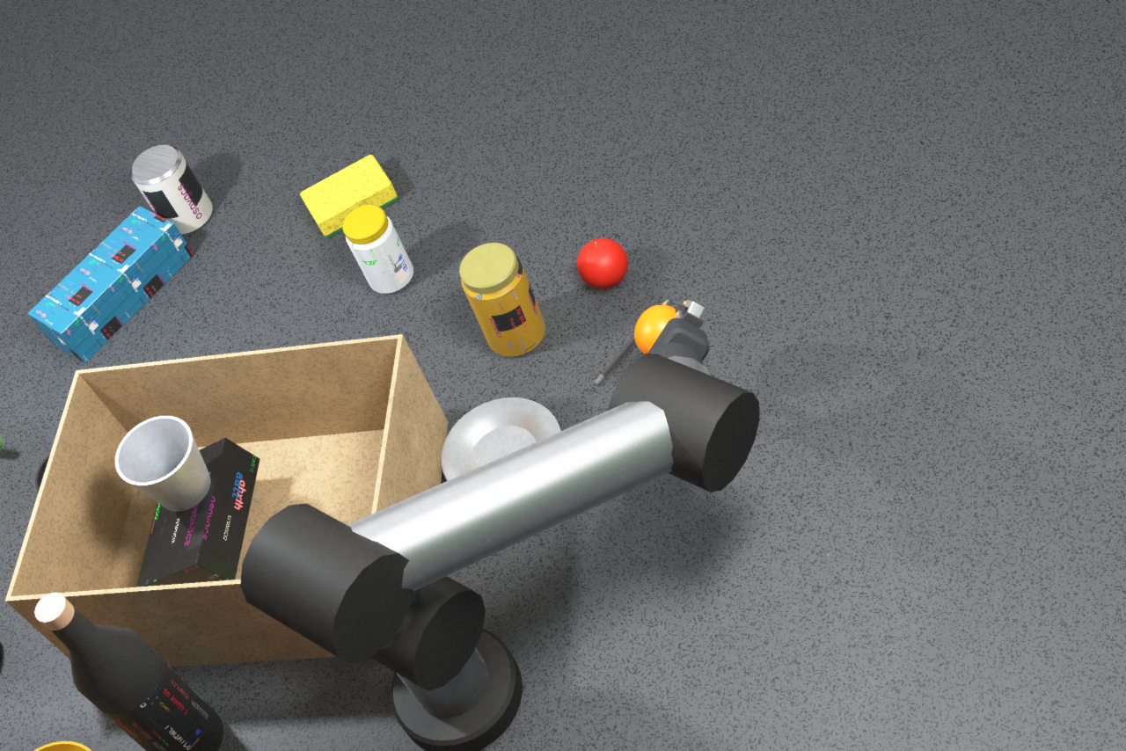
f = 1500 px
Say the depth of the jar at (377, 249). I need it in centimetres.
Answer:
186 centimeters
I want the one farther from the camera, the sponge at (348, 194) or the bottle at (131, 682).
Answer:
the sponge
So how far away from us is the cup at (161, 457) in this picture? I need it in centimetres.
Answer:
170 centimeters
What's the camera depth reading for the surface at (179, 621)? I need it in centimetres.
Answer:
158 centimeters
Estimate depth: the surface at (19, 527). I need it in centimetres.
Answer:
185 centimeters
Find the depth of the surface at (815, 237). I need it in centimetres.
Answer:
182 centimeters
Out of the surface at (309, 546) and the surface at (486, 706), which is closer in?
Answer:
the surface at (309, 546)
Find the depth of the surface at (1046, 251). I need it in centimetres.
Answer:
173 centimeters
